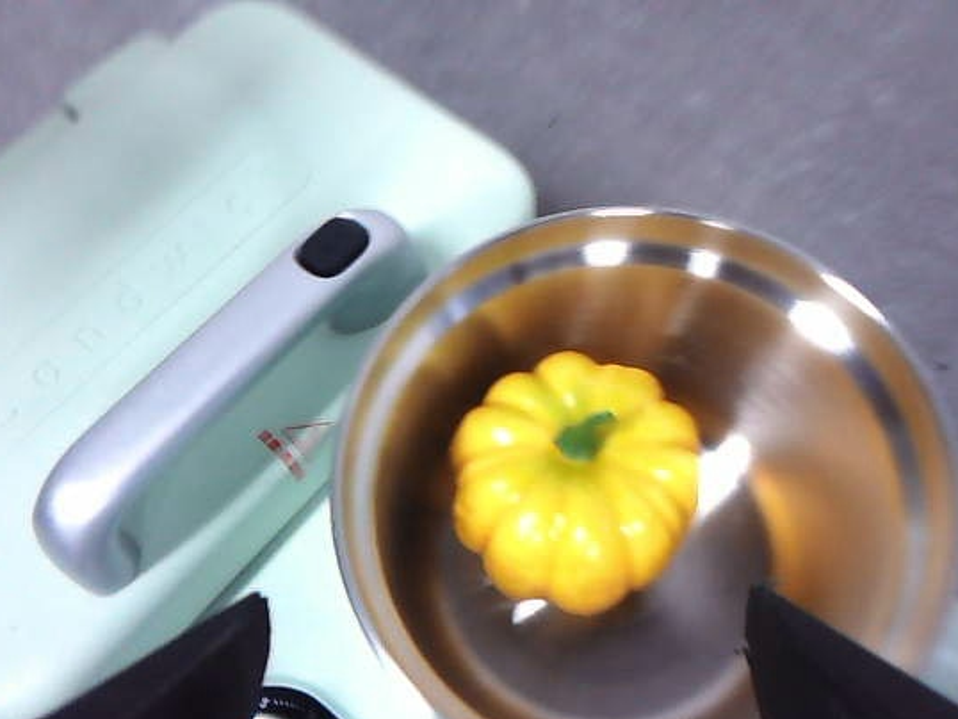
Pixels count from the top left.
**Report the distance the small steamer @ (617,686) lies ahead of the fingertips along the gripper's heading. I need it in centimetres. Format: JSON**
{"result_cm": 9.8}

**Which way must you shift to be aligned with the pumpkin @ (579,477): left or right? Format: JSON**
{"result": "right"}

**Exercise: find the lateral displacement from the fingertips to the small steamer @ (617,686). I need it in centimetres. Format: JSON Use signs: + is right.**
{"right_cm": 3.4}

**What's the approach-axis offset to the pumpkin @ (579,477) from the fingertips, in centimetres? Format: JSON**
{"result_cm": 10.9}

